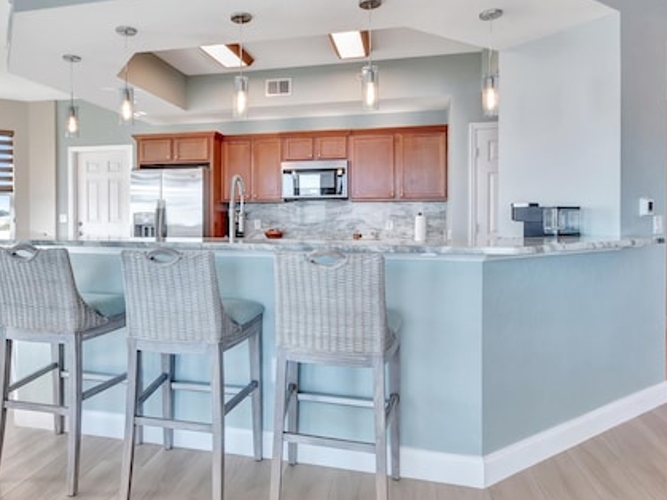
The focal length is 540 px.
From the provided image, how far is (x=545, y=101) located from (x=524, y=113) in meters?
0.13

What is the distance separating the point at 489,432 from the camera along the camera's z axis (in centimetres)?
234

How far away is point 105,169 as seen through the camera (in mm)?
6789

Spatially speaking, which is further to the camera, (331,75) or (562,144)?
(331,75)

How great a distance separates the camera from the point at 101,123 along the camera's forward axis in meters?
6.69

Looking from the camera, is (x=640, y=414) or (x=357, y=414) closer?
(x=357, y=414)

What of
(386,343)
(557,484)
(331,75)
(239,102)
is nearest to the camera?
(386,343)

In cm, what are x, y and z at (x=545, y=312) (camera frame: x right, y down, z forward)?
(98, 30, 260)

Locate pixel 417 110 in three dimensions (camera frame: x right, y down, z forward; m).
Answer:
(0.90, -1.51, 6.02)

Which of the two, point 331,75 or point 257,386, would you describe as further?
point 331,75

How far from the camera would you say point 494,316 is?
235 centimetres

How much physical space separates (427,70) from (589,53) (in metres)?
2.43

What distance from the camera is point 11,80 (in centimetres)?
571

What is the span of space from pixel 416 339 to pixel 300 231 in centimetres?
417

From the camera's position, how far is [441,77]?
214 inches

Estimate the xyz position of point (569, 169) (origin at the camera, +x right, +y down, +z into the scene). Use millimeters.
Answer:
(1352, -460, 3260)

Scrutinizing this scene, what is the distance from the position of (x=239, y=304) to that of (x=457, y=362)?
0.98 metres

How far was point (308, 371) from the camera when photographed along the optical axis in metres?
2.47

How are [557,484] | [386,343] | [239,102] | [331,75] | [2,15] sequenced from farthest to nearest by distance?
[331,75] > [2,15] > [239,102] > [557,484] > [386,343]

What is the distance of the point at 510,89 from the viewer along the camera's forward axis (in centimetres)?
347

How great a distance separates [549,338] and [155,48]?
2.93 metres

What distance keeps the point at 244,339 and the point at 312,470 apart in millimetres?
685

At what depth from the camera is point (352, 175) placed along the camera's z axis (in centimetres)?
606
